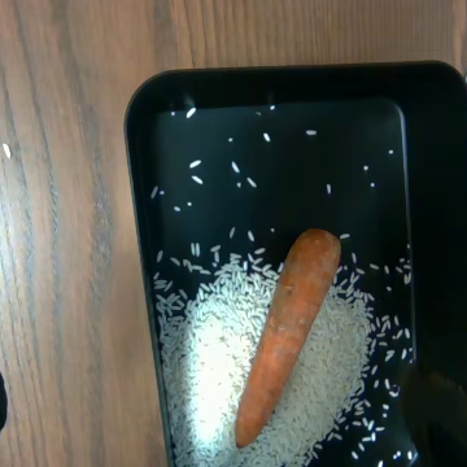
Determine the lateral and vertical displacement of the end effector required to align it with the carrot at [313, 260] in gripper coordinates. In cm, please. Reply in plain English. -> You'd move 6.1 cm right and 3.8 cm down.
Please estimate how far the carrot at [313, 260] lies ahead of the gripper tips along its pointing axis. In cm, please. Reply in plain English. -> 12.3 cm ahead.
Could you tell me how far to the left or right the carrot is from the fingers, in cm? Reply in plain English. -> 6.1 cm right, roughly.
